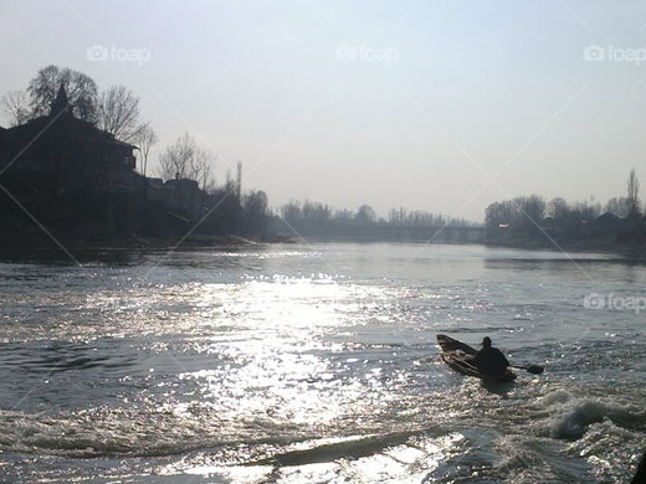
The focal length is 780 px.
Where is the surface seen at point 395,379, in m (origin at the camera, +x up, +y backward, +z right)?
(-3.01, -16.96, 1.59)

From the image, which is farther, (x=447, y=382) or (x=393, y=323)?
(x=393, y=323)

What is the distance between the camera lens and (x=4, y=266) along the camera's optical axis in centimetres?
4723

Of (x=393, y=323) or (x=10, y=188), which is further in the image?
(x=10, y=188)

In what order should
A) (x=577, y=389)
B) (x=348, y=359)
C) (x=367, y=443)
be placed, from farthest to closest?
(x=348, y=359), (x=577, y=389), (x=367, y=443)

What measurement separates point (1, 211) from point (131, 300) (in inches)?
1773

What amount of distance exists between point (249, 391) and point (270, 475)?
563 centimetres

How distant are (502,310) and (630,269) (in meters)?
42.2

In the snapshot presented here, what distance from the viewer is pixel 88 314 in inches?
1064

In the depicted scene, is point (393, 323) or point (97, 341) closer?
point (97, 341)

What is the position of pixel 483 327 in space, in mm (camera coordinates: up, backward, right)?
(-2959, -26847, 5586)

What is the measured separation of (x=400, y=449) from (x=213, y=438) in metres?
2.75

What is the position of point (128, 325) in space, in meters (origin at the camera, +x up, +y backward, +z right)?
(-2.66, -24.75, -6.13)

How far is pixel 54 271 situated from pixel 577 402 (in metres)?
37.7

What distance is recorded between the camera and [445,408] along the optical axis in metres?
14.0

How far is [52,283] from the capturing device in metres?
37.8

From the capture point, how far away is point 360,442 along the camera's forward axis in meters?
11.3

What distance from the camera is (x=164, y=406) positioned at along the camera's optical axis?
13.7 meters

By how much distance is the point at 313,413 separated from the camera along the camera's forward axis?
13.3 meters

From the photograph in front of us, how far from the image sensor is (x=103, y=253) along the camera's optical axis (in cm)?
6782

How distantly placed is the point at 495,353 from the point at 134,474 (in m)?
9.63

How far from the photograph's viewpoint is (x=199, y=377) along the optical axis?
1647 cm

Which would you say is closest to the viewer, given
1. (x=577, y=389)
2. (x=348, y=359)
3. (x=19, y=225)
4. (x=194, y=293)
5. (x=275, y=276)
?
(x=577, y=389)
